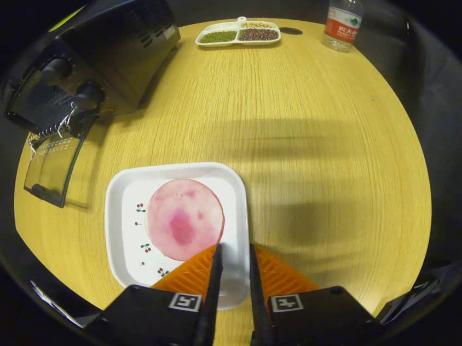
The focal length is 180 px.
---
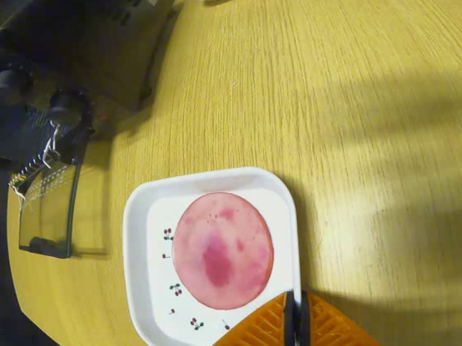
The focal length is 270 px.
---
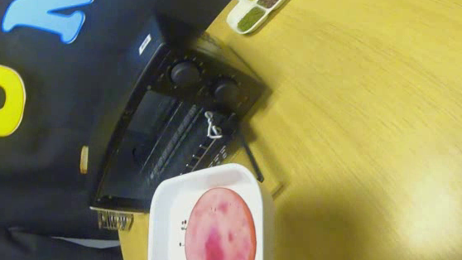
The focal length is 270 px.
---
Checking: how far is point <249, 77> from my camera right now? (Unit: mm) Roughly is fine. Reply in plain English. Around 360 millimeters.
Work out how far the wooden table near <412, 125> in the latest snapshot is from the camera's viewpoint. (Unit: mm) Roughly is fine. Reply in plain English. The camera is 223 millimeters from the wooden table near <412, 125> in the latest snapshot.
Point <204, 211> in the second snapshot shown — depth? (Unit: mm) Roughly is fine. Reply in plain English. Estimated at 175 millimeters.
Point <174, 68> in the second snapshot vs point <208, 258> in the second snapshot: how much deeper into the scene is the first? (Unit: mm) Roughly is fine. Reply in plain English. Estimated 97 millimeters.
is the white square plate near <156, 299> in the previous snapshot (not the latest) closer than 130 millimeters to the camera No.
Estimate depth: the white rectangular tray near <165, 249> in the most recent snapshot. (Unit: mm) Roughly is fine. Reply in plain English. I'd estimate 221 millimeters.
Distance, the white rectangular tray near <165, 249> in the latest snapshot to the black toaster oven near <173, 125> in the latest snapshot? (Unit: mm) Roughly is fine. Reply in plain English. ~284 millimeters
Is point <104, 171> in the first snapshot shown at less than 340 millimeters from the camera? Yes.
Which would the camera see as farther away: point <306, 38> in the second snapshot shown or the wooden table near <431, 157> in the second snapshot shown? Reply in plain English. Probably point <306, 38> in the second snapshot shown.
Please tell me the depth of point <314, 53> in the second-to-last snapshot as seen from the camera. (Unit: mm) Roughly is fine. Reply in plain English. It's about 178 millimeters away.
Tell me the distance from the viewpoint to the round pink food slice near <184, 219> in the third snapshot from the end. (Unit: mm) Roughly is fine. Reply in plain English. That's 144 millimeters.
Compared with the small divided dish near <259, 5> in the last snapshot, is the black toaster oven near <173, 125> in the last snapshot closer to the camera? Yes.
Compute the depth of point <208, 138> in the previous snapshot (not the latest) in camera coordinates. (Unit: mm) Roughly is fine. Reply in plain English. 197 millimeters.
